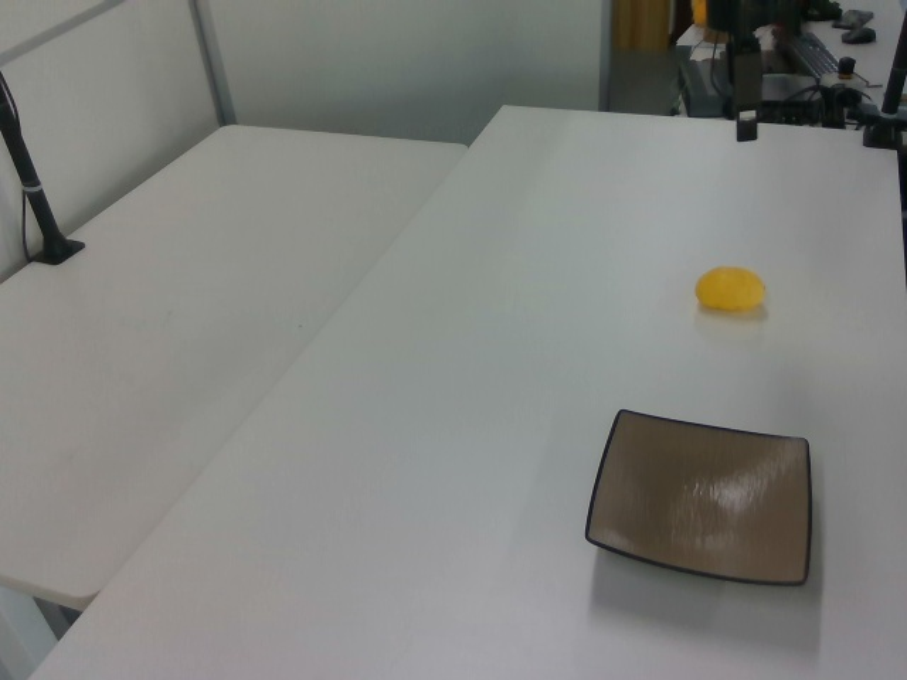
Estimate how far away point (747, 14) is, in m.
0.892
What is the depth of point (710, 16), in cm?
91.7
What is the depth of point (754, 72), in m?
0.889
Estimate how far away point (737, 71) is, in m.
0.893
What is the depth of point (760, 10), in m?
0.890
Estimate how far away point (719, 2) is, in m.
0.899
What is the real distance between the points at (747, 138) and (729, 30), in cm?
11.6
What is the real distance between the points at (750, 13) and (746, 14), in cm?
0.4
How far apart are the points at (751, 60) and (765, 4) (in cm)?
6.0
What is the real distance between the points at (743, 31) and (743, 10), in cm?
2.1
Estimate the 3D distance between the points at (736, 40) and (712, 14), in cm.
3.8
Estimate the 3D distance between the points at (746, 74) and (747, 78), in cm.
0.5
